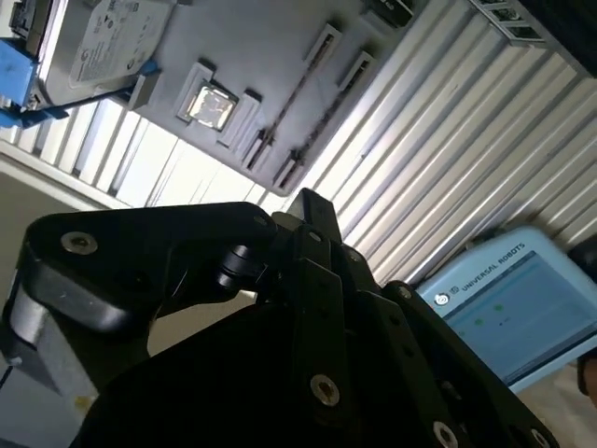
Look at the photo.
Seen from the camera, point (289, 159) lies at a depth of 35.0 cm.
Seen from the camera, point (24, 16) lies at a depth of 18.0 cm.
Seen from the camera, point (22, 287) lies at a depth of 6.9 cm.
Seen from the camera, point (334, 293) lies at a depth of 9.1 cm.
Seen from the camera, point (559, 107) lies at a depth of 34.8 cm.
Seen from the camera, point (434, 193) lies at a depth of 39.0 cm.
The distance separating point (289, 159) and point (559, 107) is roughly 26.2 cm.
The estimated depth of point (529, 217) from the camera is 40.5 cm.
